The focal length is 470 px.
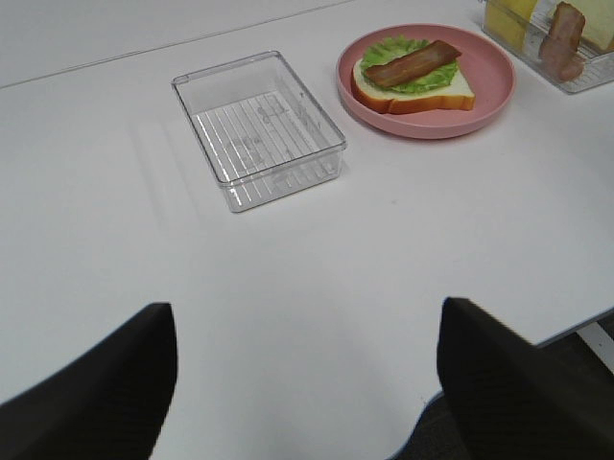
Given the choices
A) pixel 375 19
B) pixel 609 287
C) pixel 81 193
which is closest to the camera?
pixel 609 287

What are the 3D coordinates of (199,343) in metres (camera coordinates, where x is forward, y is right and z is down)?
(0.382, -0.085, 0.108)

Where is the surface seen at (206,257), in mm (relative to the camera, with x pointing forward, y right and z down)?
(438, -91, 45)

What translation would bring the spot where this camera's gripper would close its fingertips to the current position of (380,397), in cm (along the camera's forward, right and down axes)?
(23.0, 5.5, 10.7)

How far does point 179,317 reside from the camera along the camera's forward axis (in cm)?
39.9

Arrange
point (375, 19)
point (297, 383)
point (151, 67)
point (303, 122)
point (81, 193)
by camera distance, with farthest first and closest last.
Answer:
1. point (375, 19)
2. point (151, 67)
3. point (303, 122)
4. point (81, 193)
5. point (297, 383)

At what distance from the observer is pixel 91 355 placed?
0.297ft

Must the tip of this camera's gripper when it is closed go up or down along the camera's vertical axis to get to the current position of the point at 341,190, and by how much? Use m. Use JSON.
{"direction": "up", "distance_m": 0.051}

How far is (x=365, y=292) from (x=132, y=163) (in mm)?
294

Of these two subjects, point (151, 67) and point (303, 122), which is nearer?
point (303, 122)

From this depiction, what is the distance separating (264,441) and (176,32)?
0.59m

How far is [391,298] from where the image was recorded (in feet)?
1.32

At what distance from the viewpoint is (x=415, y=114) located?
0.56 m

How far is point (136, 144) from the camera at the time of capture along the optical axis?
544 mm

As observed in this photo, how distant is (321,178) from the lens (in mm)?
488

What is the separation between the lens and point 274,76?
585 millimetres

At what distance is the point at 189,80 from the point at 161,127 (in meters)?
0.07

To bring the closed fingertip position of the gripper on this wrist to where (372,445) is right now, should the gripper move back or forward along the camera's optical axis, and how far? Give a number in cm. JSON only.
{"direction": "forward", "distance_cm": 20.9}

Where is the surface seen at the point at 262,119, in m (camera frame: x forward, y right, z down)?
(0.566, -0.051, -0.108)

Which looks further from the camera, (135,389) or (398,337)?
(398,337)

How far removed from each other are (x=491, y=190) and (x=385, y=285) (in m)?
0.16

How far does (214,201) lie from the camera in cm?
48.2

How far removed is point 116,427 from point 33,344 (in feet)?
1.19

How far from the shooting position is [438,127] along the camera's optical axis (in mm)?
507

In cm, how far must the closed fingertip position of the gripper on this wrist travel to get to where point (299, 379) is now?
25.9

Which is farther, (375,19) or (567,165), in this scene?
(375,19)

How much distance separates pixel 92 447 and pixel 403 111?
0.52m
